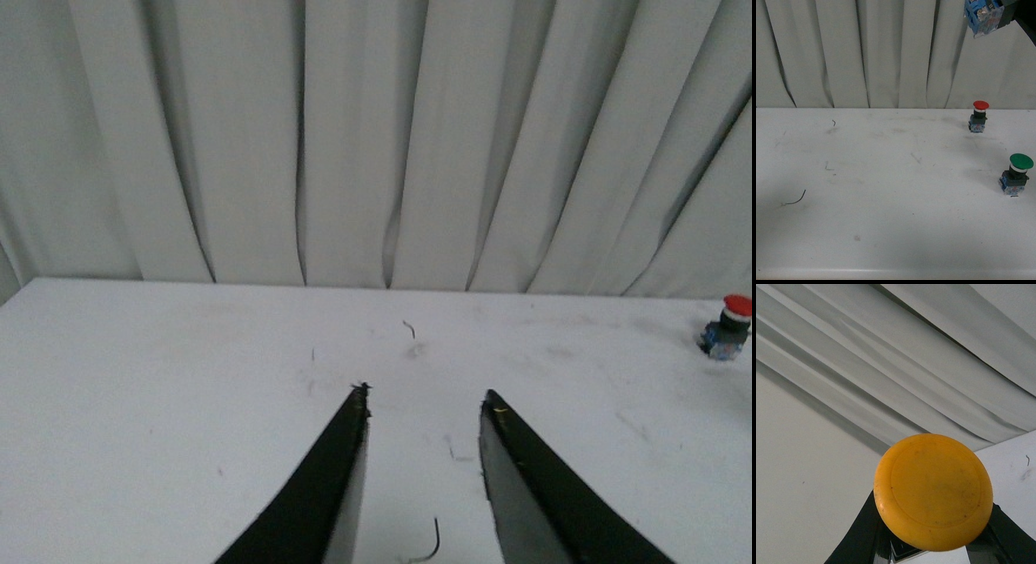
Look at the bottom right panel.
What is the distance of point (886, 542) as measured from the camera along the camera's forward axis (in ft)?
0.252

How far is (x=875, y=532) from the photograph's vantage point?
6.4cm

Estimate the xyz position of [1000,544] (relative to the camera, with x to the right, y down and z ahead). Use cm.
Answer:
(2.9, 3.3, 6.3)

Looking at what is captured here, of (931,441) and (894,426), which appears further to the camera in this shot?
(894,426)

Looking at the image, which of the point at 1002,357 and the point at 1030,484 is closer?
the point at 1002,357

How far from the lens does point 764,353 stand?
786 mm

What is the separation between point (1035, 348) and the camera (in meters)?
0.383

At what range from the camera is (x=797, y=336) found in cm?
62.0

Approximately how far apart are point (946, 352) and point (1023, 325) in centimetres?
14.6

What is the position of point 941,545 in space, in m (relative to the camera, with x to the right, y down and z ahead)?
(0.012, 0.032, 0.060)

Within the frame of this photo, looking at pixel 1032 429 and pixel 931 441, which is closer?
pixel 931 441

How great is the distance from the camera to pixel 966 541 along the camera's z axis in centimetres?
6.3

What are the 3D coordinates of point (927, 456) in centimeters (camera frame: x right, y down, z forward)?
(0.9, 1.0, 7.1)

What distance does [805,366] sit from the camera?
0.730m

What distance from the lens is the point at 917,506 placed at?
0.209 ft

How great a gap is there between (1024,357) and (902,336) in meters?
0.228

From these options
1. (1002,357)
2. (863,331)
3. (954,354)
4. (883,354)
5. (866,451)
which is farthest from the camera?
(866,451)

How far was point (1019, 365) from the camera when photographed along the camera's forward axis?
1.369 ft

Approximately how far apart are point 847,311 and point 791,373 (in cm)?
45.3

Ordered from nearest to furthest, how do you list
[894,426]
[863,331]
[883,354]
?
1. [863,331]
2. [883,354]
3. [894,426]

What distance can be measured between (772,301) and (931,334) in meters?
0.407

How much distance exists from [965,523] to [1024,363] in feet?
1.403

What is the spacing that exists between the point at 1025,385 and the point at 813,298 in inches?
18.40
